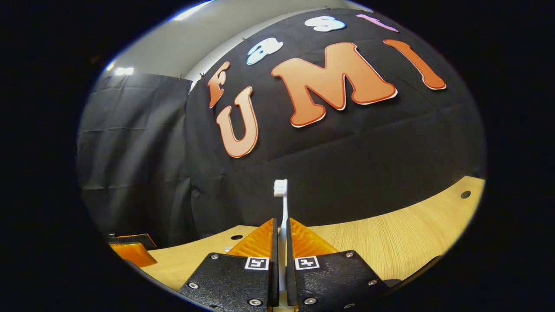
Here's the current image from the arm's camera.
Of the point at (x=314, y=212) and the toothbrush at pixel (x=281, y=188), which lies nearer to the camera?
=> the toothbrush at pixel (x=281, y=188)
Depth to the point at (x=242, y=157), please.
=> about 0.557 m
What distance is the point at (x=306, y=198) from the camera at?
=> about 0.419 m
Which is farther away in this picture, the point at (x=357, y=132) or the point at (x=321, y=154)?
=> the point at (x=321, y=154)
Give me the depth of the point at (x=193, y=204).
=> about 0.707 m
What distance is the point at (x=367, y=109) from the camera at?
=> about 0.293 m
